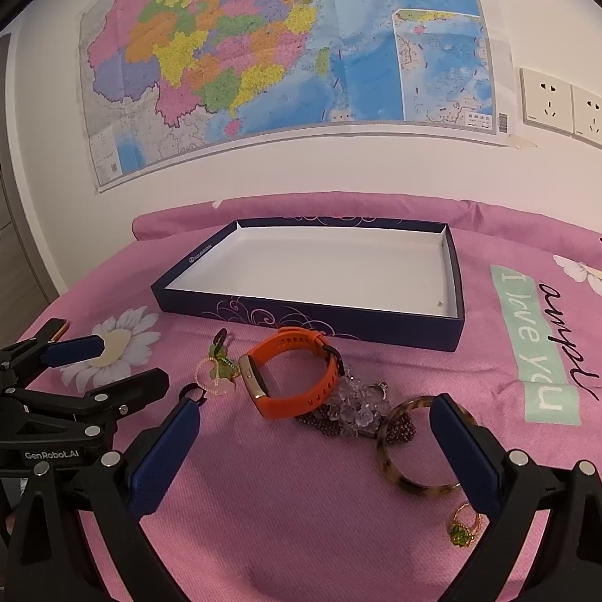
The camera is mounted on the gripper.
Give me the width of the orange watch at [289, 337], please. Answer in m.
I'd put it at 0.058 meters.
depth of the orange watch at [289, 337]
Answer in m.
I'd estimate 0.204 meters.
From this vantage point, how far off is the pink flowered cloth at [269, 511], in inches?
The pink flowered cloth at [269, 511] sits about 4.8 inches away.
